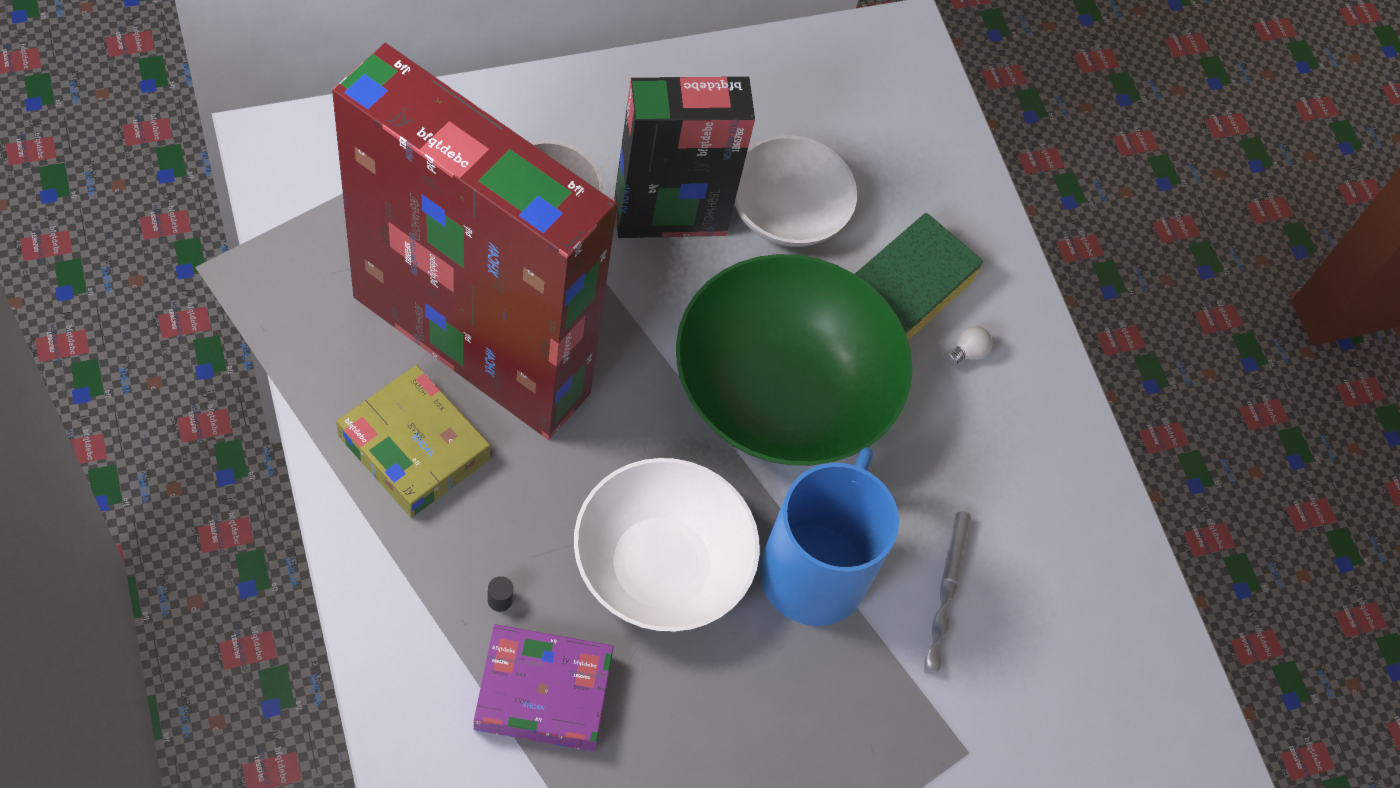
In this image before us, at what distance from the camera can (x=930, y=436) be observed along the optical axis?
54.60 inches

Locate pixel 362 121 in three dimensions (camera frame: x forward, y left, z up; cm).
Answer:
(115.3, 21.7, 17.5)

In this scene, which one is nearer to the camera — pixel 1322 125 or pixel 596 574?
pixel 596 574

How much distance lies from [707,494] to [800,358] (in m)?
0.15

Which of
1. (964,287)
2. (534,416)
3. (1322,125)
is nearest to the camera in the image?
(534,416)

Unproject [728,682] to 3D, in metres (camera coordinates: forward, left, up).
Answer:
(1.276, -0.020, -0.205)

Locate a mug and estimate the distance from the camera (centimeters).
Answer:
(832,533), 133.4 centimeters

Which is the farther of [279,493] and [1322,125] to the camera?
[1322,125]

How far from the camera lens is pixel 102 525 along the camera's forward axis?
2.02m

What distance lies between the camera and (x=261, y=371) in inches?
83.03

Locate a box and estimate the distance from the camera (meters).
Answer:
(682, 155), 1.339 meters

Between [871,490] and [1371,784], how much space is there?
1291 mm

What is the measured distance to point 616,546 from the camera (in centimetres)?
130.8

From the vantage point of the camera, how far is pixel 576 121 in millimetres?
1482

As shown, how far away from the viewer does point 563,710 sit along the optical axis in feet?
4.02

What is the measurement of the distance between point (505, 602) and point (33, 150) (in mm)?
1474

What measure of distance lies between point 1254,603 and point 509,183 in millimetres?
1526

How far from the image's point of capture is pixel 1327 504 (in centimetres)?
241.9

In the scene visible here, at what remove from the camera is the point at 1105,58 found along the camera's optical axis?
2.73 m
